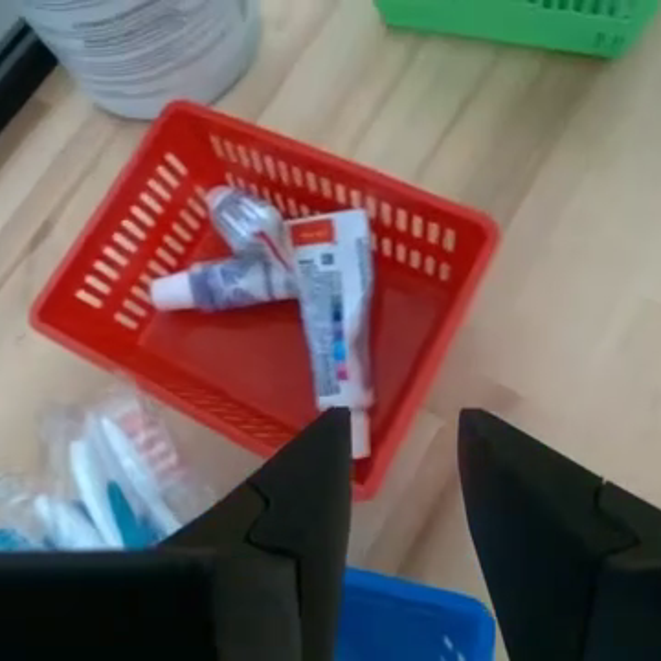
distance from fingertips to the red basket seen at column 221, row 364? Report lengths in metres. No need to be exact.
About 0.17m from the red basket seen at column 221, row 364.

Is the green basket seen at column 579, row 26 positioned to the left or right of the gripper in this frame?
Should be right.

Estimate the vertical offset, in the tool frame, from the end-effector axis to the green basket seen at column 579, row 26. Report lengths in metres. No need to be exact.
It's 0.10m up.

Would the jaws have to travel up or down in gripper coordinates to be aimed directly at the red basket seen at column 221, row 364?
It's down in the gripper's frame.

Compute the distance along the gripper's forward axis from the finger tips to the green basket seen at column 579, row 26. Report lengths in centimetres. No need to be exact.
Something like 21cm.

